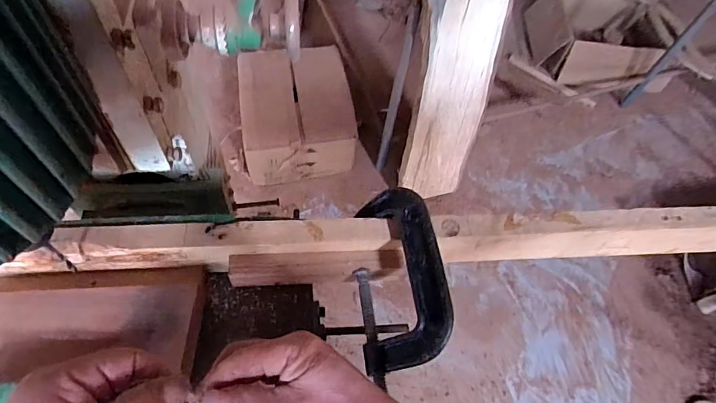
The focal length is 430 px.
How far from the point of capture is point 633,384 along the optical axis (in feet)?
4.43

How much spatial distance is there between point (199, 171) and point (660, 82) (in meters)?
2.02

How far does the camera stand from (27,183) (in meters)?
0.23

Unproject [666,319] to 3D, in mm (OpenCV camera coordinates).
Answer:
(953, 366, 1425)

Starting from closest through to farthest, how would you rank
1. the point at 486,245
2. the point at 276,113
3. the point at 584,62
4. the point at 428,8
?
the point at 486,245, the point at 428,8, the point at 276,113, the point at 584,62

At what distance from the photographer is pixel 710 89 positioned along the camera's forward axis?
1816mm

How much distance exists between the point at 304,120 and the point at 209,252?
1068 millimetres

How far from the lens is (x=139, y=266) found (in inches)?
19.01

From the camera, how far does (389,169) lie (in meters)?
1.59

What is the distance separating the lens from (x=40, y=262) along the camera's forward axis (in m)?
0.45

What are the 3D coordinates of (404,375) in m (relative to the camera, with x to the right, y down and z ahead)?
(0.132, 0.511, 1.288)

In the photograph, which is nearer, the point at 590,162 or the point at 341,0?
the point at 590,162

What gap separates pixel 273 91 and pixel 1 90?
1.38 m

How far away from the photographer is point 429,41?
114.1cm

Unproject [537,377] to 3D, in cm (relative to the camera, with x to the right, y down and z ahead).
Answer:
(52.8, 52.3, 133.2)

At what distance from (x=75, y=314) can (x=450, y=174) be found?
1.30 meters

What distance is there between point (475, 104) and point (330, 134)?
46.8cm

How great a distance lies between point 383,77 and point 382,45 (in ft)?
1.06

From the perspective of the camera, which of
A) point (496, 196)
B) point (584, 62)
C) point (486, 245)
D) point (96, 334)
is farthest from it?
point (584, 62)

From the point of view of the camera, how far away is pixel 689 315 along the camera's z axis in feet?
4.74

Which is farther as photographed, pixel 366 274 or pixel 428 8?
pixel 428 8

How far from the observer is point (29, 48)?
0.701ft
